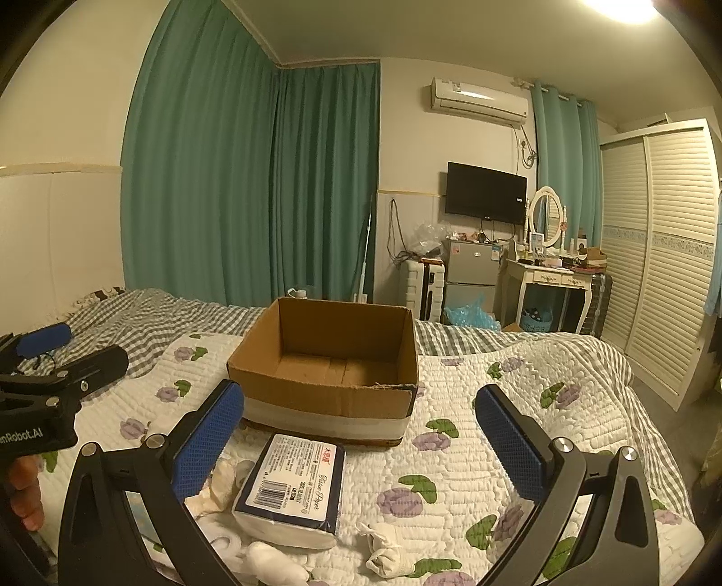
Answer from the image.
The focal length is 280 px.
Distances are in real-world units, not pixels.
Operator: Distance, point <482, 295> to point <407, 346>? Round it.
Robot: 6 ft.
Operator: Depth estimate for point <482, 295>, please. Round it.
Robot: 6 ft.
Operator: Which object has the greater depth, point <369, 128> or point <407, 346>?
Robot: Point <369, 128>.
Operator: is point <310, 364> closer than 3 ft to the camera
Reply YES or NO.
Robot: YES.
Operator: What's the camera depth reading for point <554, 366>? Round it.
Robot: 1 ft.
